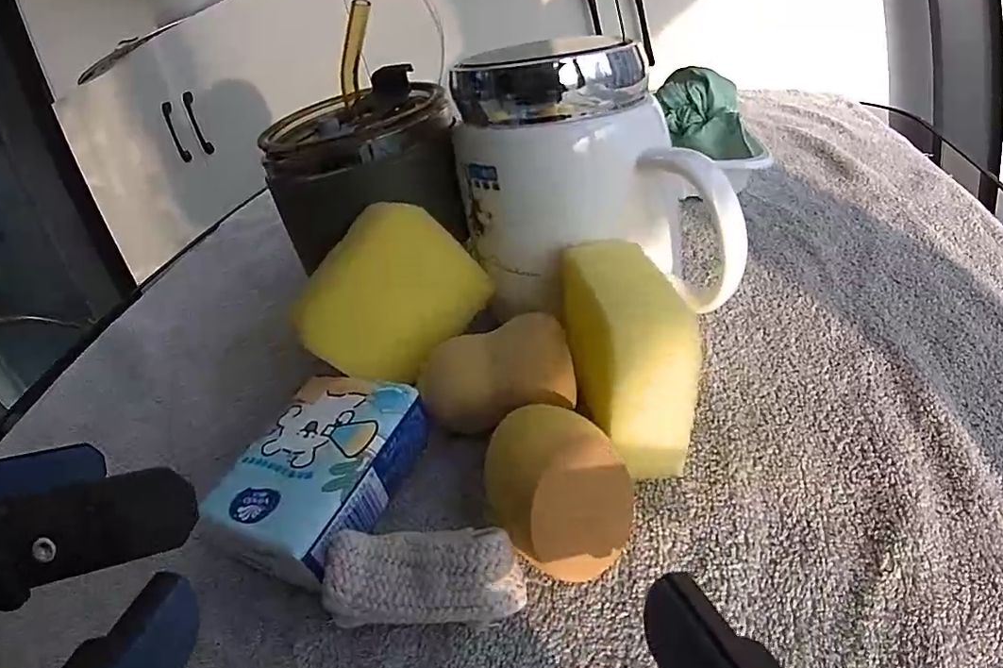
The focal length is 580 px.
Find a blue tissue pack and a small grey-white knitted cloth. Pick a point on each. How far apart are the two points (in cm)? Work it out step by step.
Blue tissue pack: at (329, 466), depth ≈ 17.9 cm
Small grey-white knitted cloth: at (397, 576), depth ≈ 15.0 cm
Difference across the image ≈ 3.5 cm
Depth difference = 17.9 - 15.0 = 2.9 cm
Total distance = √(difference across the image² + depth difference²) = √(3.5² + 2.9²) = 4.5 cm
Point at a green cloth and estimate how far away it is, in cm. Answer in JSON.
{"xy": [696, 99], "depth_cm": 32.2}
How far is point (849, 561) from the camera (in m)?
0.13
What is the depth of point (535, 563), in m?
0.14
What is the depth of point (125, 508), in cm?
11.0
